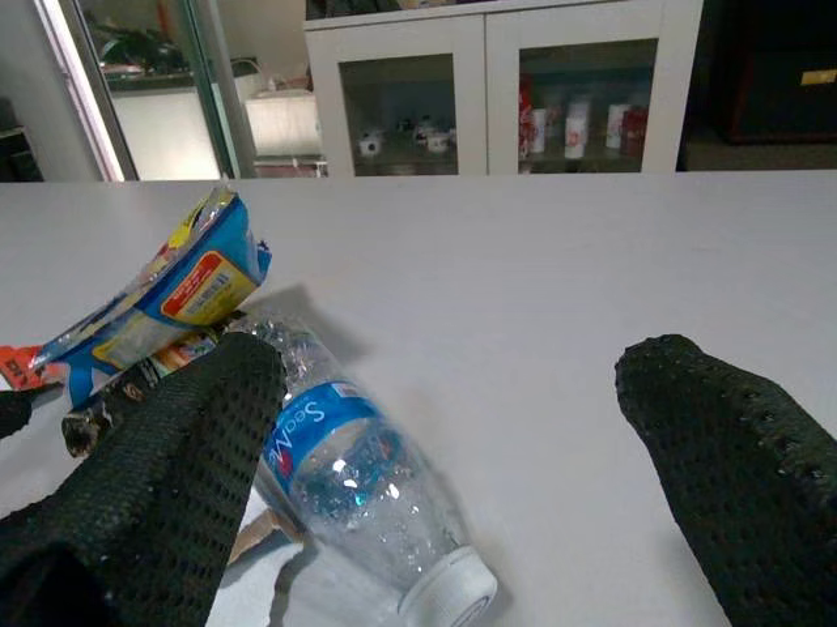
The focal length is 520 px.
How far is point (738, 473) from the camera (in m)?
0.069
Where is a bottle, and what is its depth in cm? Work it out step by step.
Location: (356, 482)
Endpoints: (301, 519), (399, 433)
Size in the image = √((399 - 301)² + (519 - 433)²) = 130 px
Real size ≈ 4.7 cm
Distance = focal length · real size / size in the image = 520 · 4.7 / 130 = 18.8 cm
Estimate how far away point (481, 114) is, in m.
0.958
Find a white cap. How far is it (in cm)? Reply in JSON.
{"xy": [454, 591], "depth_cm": 16.0}
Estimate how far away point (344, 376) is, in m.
0.227
